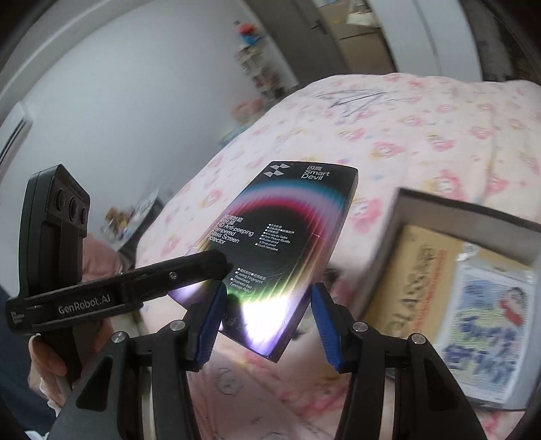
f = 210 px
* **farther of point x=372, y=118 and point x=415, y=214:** point x=372, y=118
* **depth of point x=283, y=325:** 11.0 centimetres
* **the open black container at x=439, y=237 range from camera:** 24.6 centimetres
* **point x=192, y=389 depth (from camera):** 30.4 centimetres
